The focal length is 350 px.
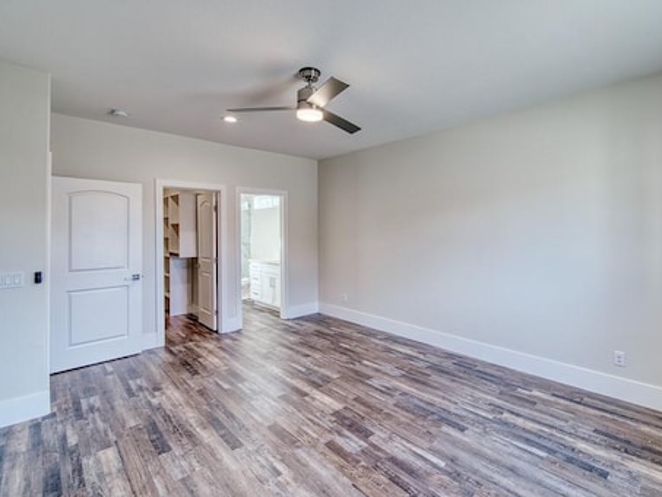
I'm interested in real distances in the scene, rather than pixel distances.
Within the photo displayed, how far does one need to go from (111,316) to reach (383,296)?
335 centimetres

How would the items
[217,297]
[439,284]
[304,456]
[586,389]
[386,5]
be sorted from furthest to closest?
1. [217,297]
2. [439,284]
3. [586,389]
4. [304,456]
5. [386,5]

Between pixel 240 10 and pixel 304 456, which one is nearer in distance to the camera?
pixel 240 10

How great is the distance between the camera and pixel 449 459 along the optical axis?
7.42ft

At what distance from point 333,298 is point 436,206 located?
2.57 m

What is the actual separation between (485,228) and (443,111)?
1373 mm

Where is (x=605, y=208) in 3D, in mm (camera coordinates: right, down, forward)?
(2463, -358, 2794)

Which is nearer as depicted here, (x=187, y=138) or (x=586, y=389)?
(x=586, y=389)

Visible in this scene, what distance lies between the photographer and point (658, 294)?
2.54 metres

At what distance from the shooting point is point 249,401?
323 cm

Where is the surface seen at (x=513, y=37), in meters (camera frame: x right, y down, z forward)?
(1.21, -1.40, 2.08)

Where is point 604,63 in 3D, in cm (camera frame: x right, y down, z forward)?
(209, -141, 233)

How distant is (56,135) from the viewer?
13.5 ft

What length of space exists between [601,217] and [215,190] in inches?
187

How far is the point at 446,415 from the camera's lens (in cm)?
277

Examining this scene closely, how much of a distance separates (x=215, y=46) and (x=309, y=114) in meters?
0.75

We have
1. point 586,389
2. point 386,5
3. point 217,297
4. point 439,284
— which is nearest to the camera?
point 386,5

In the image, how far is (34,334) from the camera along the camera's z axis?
3.10 metres

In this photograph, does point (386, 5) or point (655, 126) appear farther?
point (655, 126)

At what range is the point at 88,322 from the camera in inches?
167

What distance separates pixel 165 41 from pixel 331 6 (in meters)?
1.20

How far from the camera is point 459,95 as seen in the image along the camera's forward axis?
305 centimetres

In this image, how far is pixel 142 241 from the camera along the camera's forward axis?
4.60 meters
